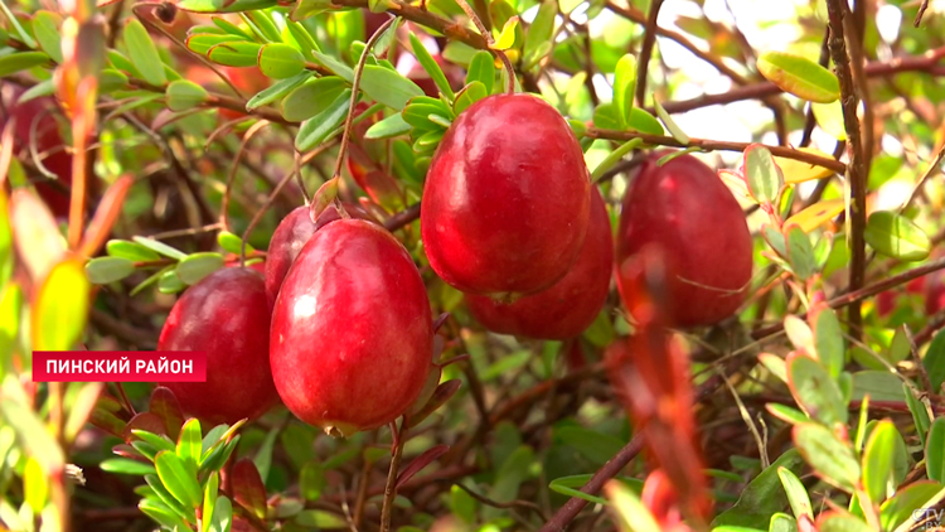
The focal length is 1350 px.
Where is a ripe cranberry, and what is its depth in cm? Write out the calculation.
Location: (350, 329)
Edges: (343, 435), (358, 221)
Span in pixels = sqrt((358 - 343)^2 + (435 - 221)^2) = 215 px
Actual span: about 2.0 cm
Distance from the camera = focal length * actual span / span in pixels = 1350 * 2.0 / 215 = 12.6 cm
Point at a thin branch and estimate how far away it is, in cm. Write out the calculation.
Location: (718, 145)
Edges: (585, 133), (844, 165)
Span in pixels = sqrt((844 - 585)^2 + (165 - 133)^2) = 261 px
Actual span: about 2.8 cm
Distance from the camera = focal length * actual span / span in pixels = 1350 * 2.8 / 261 = 14.5 cm
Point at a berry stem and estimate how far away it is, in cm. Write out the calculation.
Location: (355, 95)
Edges: (333, 177), (391, 18)
Span in pixels = sqrt((391 - 333)^2 + (177 - 18)^2) = 169 px
Actual span: about 1.6 cm
Distance from the camera = focal length * actual span / span in pixels = 1350 * 1.6 / 169 = 12.8 cm
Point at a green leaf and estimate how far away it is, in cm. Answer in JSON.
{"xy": [61, 308], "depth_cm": 9.7}
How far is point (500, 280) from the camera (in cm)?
12.9
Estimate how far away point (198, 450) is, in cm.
12.8
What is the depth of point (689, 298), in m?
0.160
